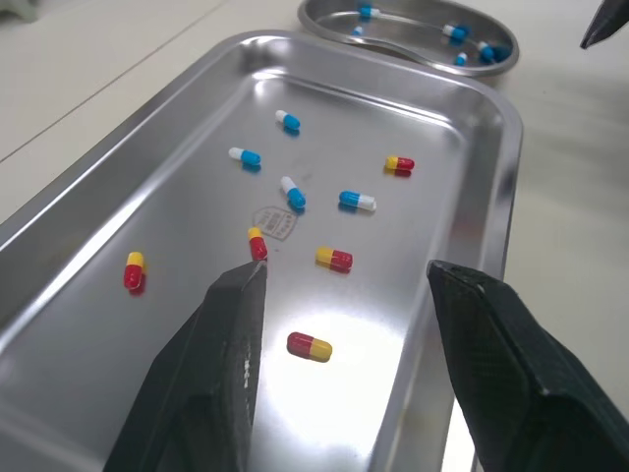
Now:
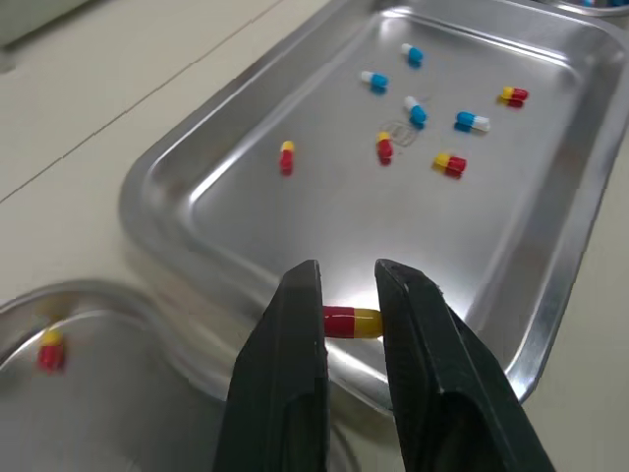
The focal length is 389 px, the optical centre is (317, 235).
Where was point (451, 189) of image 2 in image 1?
[338, 292]
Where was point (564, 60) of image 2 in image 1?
[446, 121]
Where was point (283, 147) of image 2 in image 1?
[128, 262]
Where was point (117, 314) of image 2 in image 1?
out of view
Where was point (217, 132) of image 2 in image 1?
[28, 255]
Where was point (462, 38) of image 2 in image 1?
[342, 100]
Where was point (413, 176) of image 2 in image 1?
[293, 280]
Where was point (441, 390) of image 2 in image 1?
on the gripper
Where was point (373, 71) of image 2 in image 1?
[244, 147]
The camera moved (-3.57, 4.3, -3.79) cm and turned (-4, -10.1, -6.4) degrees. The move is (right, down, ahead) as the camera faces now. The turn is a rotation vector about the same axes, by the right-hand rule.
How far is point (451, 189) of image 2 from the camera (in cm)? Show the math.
In image 1: (338, 292)
Lens distortion: small
Without the rotation = (338, 292) rotated by (4, 10.1, 6.4) degrees = (402, 271)
Shift in y = 271 - 189 = 82 px
Pixels from centre = 271 - 235 = 36 px
Depth = (focal length * move down - pixels from centre * move ahead) / shift = (389 * 4.3 - 36 * (-3.79)) / 82 = (1672.7 - (-136.44)) / 82 = 1809.14 / 82 = 22.1 cm
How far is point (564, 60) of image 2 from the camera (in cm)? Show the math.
In image 1: (446, 121)
Lens distortion: small
Without the rotation = (446, 121) rotated by (4, 10.1, 6.4) degrees = (547, 101)
Shift in y = 101 - 60 = 41 px
Pixels from centre = 101 - 235 = -134 px
Depth = (focal length * move down - pixels from centre * move ahead) / shift = (389 * 4.3 - (-134) * (-3.79)) / 41 = (1672.7 - 507.86) / 41 = 1164.84 / 41 = 28.4 cm
